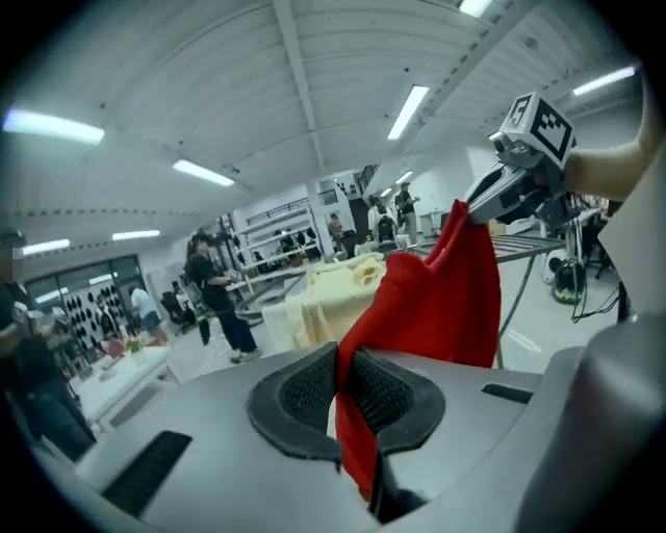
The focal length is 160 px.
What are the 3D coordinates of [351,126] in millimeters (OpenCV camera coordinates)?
(229, -2393, 2191)

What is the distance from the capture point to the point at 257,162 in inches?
98.74

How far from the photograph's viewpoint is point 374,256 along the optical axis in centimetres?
70.0

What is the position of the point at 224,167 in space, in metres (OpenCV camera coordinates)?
(-2.024, -1.749, 2.175)

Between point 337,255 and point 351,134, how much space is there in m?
2.486

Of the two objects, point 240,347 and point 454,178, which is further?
point 454,178

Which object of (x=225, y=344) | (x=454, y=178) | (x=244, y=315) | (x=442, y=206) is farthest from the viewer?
(x=442, y=206)

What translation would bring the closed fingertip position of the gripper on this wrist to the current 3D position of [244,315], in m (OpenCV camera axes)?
(-0.267, 0.088, 0.277)

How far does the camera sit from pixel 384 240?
2.383m

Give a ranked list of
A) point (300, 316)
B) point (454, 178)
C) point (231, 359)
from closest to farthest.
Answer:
point (300, 316) < point (231, 359) < point (454, 178)

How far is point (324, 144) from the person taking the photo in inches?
101.36

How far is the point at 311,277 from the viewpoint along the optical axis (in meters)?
0.526

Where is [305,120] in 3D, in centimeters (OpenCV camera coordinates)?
(-47.4, -211.9, 179.2)

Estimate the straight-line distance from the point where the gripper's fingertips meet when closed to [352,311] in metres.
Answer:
0.246

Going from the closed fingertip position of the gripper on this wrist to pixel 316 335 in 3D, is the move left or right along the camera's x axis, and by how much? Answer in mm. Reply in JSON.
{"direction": "left", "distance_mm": 58}

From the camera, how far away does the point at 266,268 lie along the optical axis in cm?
441.1

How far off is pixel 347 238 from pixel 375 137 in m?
2.335

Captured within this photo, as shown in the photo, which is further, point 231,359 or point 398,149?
point 398,149

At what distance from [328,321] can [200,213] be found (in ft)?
16.590

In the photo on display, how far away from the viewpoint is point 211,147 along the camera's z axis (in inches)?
62.42

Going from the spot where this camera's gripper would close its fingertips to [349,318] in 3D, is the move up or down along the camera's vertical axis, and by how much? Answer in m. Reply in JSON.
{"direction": "down", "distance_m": 0.069}

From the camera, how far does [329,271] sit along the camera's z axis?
25.91 inches

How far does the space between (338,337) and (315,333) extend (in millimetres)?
57

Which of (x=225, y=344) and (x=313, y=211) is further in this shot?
(x=313, y=211)

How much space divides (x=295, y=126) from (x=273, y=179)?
1801 mm

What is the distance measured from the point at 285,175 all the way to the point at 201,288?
3199 mm

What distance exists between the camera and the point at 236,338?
1.625m
